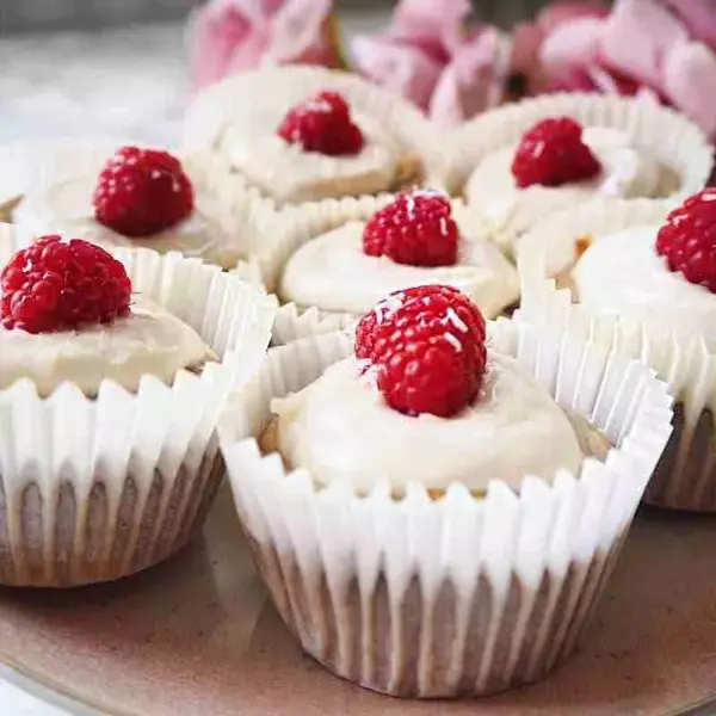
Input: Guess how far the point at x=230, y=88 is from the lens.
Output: about 503 millimeters
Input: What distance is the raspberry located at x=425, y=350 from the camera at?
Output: about 308 millimeters
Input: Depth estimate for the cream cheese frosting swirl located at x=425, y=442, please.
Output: about 308 millimeters
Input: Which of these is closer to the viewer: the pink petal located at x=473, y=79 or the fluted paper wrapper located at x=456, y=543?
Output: the fluted paper wrapper
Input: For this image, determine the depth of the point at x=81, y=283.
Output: about 331 millimeters
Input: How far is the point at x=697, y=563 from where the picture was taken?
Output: about 345 millimeters
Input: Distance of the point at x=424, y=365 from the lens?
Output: about 309 millimeters
